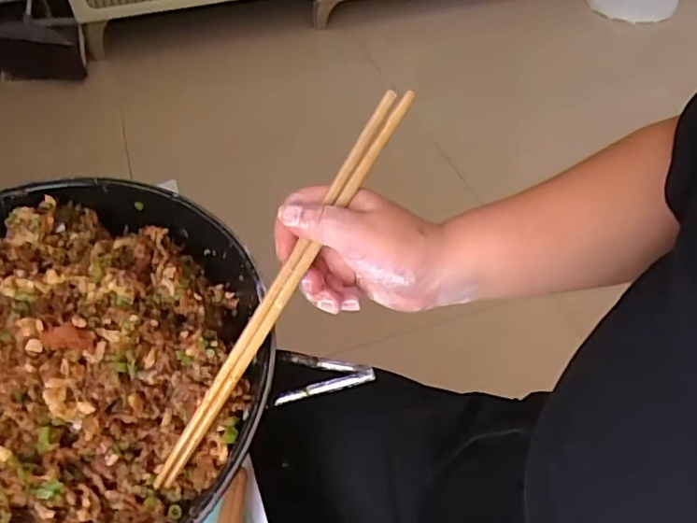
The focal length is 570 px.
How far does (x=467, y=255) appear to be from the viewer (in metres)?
0.342

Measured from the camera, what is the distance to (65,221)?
438mm

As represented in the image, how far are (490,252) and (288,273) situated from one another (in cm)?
12.3

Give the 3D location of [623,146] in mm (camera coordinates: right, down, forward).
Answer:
(178, -75, 371)

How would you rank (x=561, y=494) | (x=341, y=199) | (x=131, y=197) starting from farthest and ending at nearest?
(x=131, y=197), (x=341, y=199), (x=561, y=494)

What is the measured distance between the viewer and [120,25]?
1.864m

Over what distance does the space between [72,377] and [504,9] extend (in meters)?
2.216

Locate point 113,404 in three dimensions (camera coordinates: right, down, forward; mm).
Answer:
(-143, 87, 349)

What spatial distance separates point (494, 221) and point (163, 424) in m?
0.241

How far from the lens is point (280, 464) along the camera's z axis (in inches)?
18.00

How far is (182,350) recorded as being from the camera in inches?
14.55

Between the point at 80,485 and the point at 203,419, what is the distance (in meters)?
0.080

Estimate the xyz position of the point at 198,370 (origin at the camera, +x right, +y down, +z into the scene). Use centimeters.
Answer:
(-9.7, 7.0, 37.0)

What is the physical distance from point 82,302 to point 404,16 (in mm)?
2002

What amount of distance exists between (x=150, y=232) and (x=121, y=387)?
0.413 ft

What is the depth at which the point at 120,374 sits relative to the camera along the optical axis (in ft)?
1.142

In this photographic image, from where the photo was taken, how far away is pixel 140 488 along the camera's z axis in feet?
1.124

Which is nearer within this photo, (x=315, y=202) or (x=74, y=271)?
(x=315, y=202)

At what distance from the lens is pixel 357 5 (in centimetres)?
206.2

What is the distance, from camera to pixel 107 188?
1.450 ft

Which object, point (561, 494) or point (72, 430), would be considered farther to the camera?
point (72, 430)

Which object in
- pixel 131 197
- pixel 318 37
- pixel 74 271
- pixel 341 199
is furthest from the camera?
pixel 318 37

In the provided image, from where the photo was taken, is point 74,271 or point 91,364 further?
point 74,271
